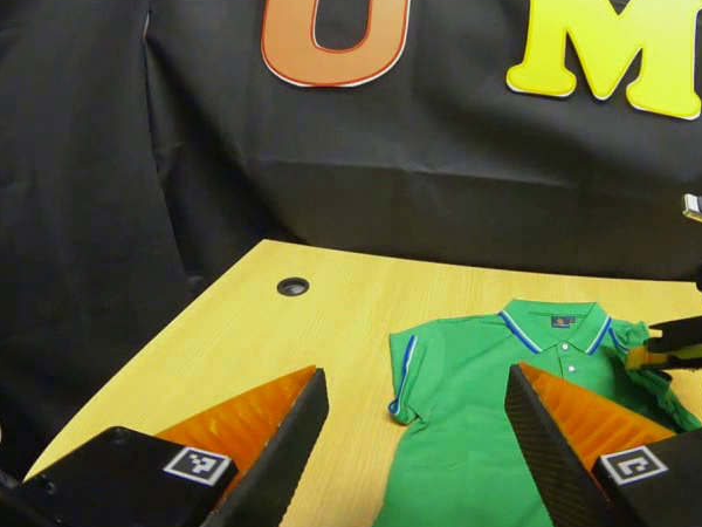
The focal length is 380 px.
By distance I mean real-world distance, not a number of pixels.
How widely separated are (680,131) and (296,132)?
2.210 feet

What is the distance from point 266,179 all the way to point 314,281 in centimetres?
24.2

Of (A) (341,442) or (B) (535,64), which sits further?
(B) (535,64)

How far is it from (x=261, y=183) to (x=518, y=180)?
18.39 inches

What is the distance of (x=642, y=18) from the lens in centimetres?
32.7

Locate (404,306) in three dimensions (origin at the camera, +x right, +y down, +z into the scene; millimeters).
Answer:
(78, 74, 556)

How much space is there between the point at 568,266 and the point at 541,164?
0.222m

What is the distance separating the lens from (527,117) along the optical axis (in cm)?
48.9

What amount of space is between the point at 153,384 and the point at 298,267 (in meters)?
0.346

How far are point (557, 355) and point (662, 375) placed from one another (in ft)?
0.494

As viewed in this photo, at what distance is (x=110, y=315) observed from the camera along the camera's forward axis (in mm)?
705

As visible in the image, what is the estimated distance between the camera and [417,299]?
57.0 centimetres

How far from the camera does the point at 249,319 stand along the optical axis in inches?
20.74

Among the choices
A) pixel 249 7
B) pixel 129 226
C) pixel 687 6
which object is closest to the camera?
pixel 687 6

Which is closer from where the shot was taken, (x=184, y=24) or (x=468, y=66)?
(x=468, y=66)

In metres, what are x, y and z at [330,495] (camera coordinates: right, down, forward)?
(-0.032, 0.242, 0.282)

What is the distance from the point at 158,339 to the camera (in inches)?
18.31

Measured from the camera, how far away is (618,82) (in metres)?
0.404

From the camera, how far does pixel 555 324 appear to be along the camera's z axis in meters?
0.483

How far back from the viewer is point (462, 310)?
0.538 m

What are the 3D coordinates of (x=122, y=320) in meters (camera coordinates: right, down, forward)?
(-0.527, 0.158, 0.731)

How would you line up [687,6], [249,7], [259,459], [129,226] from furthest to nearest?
[129,226], [249,7], [687,6], [259,459]

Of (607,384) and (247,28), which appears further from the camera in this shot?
(247,28)
